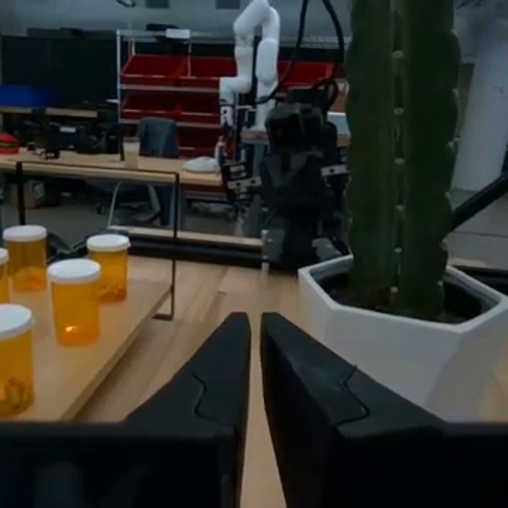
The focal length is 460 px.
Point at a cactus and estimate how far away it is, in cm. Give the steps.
Position in the image: (404, 47)
Edge pixels: (349, 159), (454, 160)
Size in pixels = √((454 − 349)² + (160 − 159)²) = 105 px
Physical size ≈ 6.5 cm
Depth = focal length × physical size / size in pixels = 460 × 6.5 / 105 = 28.5 cm
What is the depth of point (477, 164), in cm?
452.8
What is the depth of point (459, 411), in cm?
29.4
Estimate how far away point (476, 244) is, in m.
3.362
